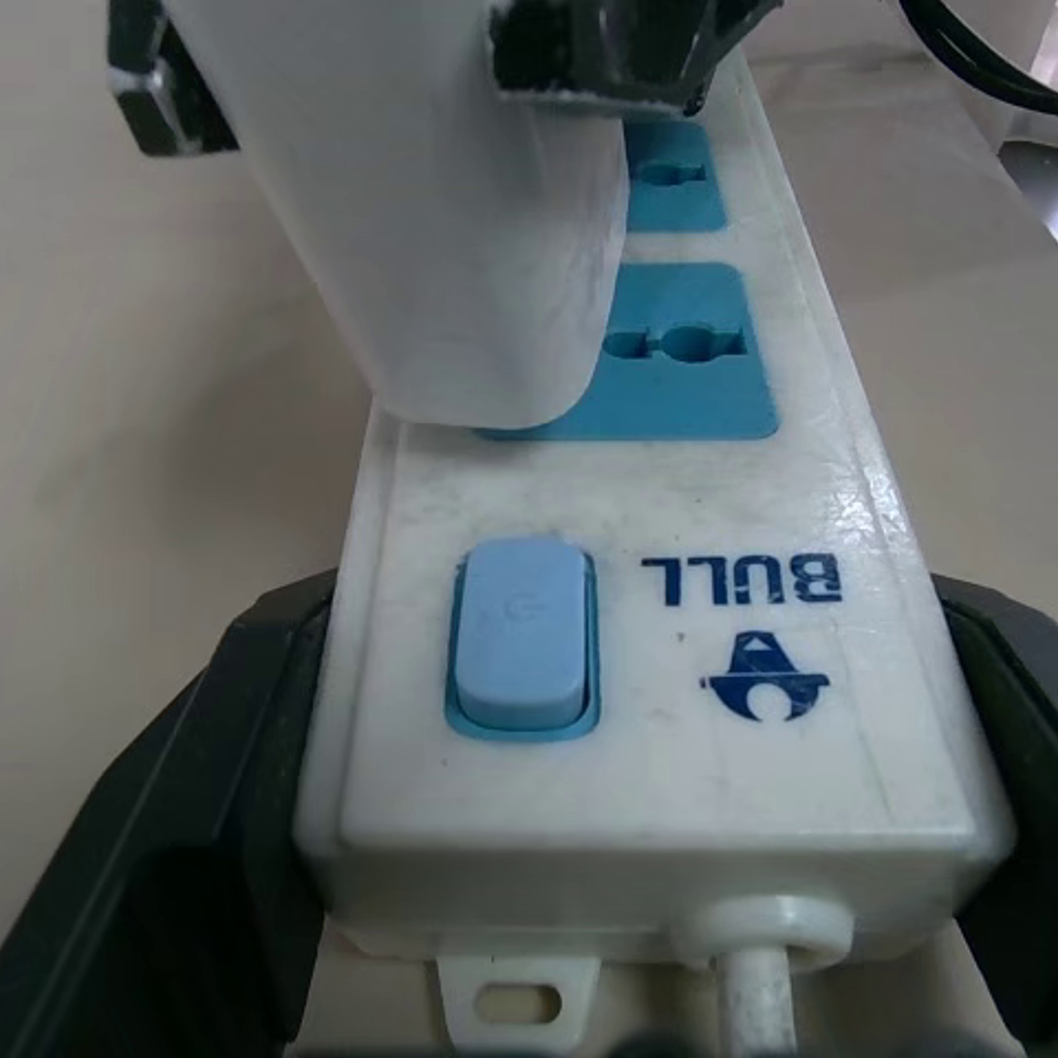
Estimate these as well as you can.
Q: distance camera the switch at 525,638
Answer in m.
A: 0.074 meters
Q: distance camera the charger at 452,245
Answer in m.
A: 0.063 meters
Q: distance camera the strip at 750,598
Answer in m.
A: 0.080 meters
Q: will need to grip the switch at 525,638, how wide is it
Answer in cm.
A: 1.2 centimeters
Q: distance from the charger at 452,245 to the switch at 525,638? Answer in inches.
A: 1.3 inches
